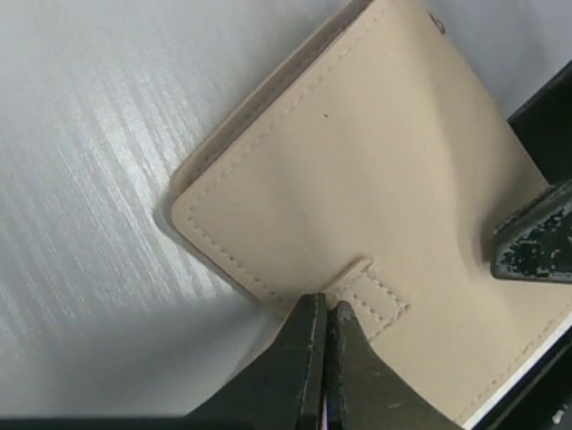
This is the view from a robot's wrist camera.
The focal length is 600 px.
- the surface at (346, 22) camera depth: 14.1 centimeters
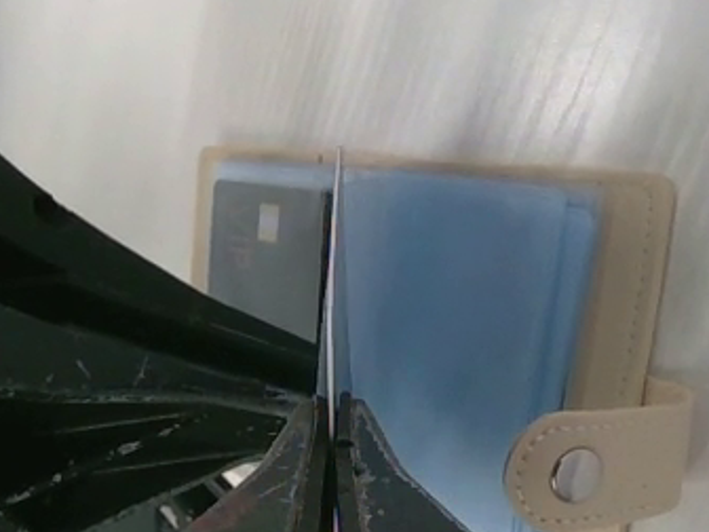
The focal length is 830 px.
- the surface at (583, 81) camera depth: 18.1 centimeters
